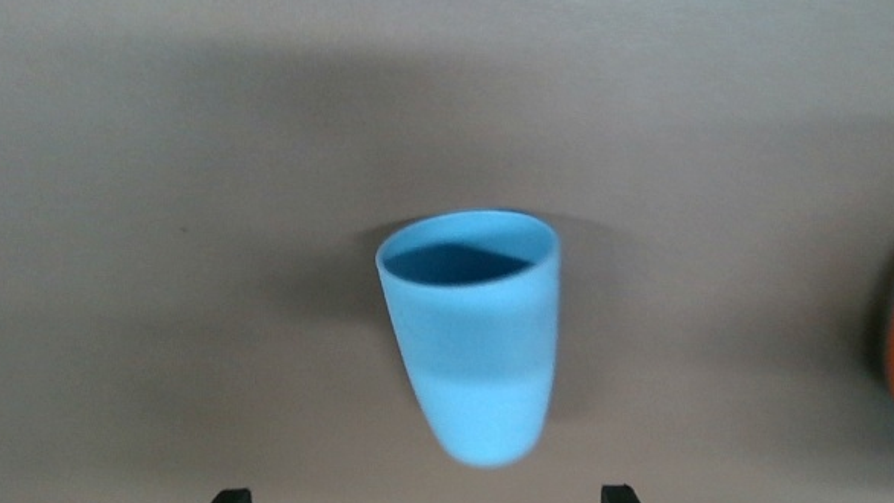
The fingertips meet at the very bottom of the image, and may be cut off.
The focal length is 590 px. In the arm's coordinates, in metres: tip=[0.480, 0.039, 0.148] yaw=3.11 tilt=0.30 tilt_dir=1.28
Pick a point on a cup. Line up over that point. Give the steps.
Cup: at (473, 348)
Where the gripper would land: (456, 335)
Gap right in the image ≈ 0.007 m
Gap up in the image ≈ -0.007 m
Image right, in the arm's axes = (cos(yaw), sin(yaw)) = (cos(3.11), sin(3.11)) = (-1.000, 0.032)
Image up, in the arm's axes = (-sin(yaw), cos(yaw)) = (-0.032, -1.000)
Move = gap right · image right + gap up · image up = 0.007 · (-1.000, 0.032) + (-0.007) · (-0.032, -1.000) = (-0.007, 0.007) m
Target = tip + move = (0.480, 0.039) + (-0.007, 0.007) = (0.473, 0.046) m
Distance to move = √((-0.007)² + 0.007²) = 0.010 m
Lined up already (within 0.02 m)? 0.010 < 0.02, so yes
